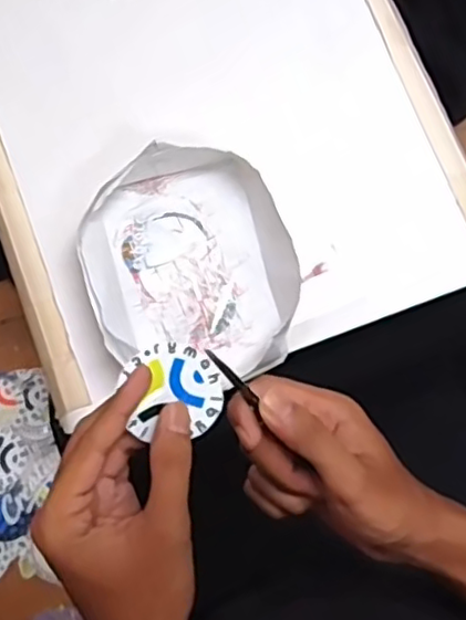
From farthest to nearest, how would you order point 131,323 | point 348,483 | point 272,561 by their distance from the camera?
1. point 272,561
2. point 131,323
3. point 348,483

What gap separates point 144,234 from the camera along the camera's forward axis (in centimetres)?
56.6

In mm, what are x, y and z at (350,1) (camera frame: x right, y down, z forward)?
(106, -281, 613)

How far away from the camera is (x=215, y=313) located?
0.562 meters

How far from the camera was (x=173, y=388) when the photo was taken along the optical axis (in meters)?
0.370

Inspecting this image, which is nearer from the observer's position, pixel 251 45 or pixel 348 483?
pixel 348 483

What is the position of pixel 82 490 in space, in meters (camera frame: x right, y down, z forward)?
(-0.076, 0.090, 0.347)

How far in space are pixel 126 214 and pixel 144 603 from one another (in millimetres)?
321

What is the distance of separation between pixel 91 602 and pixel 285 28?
1.637ft

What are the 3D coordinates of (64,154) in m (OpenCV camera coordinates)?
(-0.146, -0.136, 0.582)

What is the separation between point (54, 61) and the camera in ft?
1.955

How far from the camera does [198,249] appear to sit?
0.568 metres

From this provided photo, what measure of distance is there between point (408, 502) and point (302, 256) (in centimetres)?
24.3

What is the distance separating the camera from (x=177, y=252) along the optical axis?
565 mm

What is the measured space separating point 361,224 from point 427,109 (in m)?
0.119

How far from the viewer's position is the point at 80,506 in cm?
34.6

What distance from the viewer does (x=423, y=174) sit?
23.52 inches

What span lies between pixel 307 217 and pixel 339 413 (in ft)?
0.773

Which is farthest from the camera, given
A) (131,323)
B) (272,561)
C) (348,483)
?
(272,561)

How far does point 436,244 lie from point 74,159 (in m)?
0.318

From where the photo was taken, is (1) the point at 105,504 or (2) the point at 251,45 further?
(2) the point at 251,45

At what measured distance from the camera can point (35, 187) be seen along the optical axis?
22.59 inches
